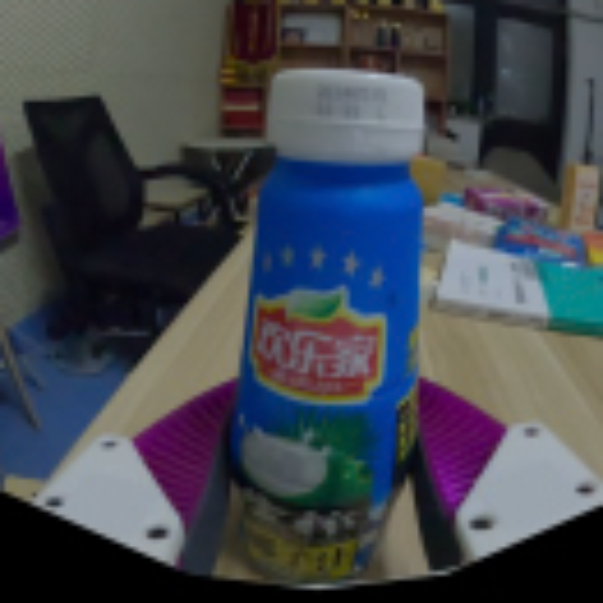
Operator: I want to know how far the wooden table at (586,356) is from the camera. Measure in millimeters. Number only.
Robot: 328
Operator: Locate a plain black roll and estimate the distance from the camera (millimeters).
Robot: no plain black roll visible
